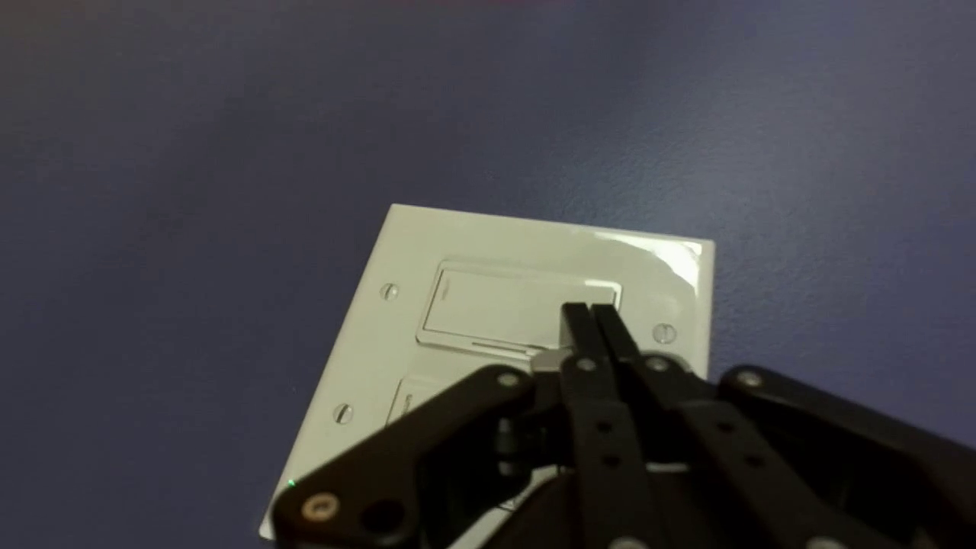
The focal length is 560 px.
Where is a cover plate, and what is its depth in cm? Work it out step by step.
Location: (369, 359)
Edges: (331, 351), (714, 245)
Apparent size = sqrt((714 - 331)^2 + (351 - 245)^2) = 397 px
Real size: about 13.8 cm
Distance from the camera = focal length * real size / apparent size = 560 * 13.8 / 397 = 19.5 cm
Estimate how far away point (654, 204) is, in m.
0.209
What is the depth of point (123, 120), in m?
0.291
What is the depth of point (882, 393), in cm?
16.3
